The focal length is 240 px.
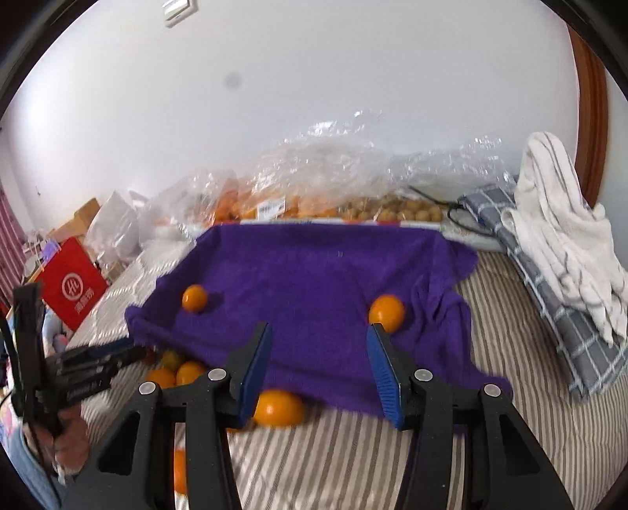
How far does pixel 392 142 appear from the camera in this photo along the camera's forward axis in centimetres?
35.1

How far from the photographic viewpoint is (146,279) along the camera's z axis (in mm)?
348

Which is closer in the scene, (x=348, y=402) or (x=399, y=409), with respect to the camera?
(x=399, y=409)

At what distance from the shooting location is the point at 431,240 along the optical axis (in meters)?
0.26

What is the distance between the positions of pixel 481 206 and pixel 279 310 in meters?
0.28

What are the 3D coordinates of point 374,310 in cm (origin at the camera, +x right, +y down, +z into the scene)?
(4.8, 3.8, 19.9)

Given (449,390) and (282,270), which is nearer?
(449,390)

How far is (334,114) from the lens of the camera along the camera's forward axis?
352 mm

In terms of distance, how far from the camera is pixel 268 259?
12.58 inches

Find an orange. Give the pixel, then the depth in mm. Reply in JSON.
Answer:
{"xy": [280, 408], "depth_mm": 146}

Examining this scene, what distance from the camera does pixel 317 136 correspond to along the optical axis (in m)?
0.35

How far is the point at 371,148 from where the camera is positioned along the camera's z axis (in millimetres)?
326

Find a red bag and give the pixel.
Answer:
[73,286]

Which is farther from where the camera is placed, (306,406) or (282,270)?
(282,270)

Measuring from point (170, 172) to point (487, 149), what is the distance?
0.67 metres

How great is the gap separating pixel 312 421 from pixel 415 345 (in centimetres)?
10.5

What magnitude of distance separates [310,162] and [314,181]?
35mm

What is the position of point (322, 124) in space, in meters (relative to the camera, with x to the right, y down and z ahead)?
(0.007, -0.225, 0.339)

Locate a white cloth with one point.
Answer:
(557, 232)

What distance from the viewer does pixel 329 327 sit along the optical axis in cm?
22.2
